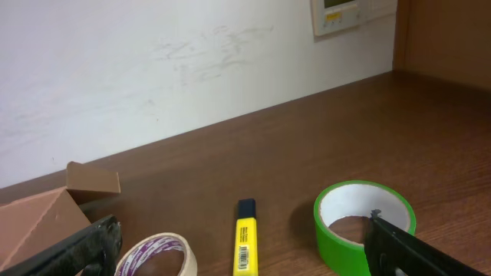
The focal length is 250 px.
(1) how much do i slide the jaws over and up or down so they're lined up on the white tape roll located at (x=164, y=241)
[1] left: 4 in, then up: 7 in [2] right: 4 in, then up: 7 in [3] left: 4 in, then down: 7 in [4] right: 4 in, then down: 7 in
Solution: 3
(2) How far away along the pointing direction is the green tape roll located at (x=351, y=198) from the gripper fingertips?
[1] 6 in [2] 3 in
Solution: 1
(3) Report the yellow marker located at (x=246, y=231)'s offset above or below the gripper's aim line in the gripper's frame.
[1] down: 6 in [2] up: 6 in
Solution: 1
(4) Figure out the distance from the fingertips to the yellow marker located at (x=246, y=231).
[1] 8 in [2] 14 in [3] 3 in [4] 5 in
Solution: 1
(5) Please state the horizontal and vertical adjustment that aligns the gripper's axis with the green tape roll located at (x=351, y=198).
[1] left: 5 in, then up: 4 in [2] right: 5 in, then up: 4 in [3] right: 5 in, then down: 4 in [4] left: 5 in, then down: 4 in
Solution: 3
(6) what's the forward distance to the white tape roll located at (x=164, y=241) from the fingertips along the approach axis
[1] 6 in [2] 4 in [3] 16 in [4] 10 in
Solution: 1
